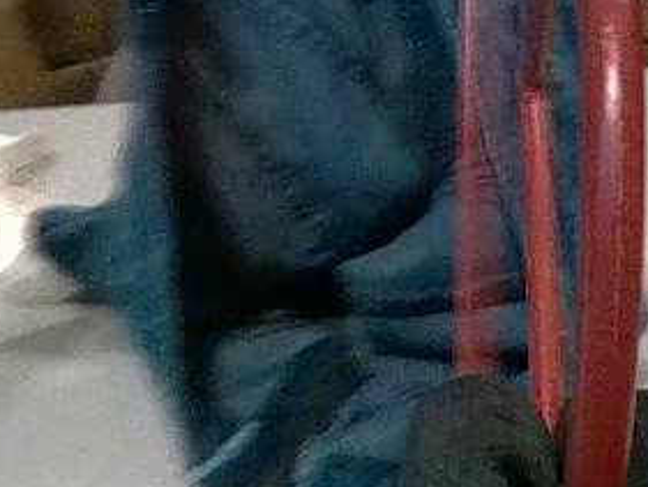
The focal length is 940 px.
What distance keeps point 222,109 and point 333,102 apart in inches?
1.67

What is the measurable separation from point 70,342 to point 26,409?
5.2cm

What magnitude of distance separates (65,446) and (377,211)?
0.156 metres

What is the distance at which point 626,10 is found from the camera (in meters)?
0.066

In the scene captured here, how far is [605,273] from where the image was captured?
0.206 feet

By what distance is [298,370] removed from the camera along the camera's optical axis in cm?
33.4

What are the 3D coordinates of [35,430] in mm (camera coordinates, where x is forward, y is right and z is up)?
(403, -117, -78)

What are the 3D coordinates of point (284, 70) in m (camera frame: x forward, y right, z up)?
(0.375, -0.014, 0.066)

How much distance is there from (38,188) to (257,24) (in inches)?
13.44

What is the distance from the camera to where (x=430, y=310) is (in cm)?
33.7

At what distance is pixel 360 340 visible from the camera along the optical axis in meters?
0.344

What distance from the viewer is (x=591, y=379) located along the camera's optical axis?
64 mm

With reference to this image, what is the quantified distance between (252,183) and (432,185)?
0.071 metres

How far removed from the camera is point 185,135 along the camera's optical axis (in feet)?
1.204

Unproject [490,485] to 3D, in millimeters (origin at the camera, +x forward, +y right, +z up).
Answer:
(66, 12, -18)

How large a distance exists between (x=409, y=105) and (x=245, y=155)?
6.8cm

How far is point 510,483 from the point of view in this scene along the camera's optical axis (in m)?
0.066

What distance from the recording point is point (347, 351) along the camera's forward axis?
13.48 inches
